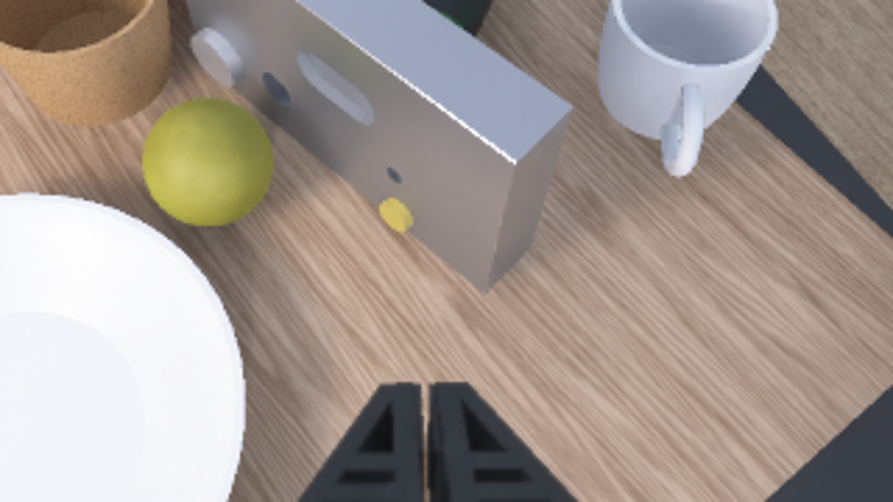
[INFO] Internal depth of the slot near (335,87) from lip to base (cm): 0.6
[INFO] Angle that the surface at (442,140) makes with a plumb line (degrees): 0
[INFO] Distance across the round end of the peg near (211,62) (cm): 3.5
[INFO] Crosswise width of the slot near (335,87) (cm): 2.7
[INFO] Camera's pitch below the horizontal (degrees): 63
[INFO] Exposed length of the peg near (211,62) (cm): 0.9
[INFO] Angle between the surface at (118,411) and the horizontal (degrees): 0
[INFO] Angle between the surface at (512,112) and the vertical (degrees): 90
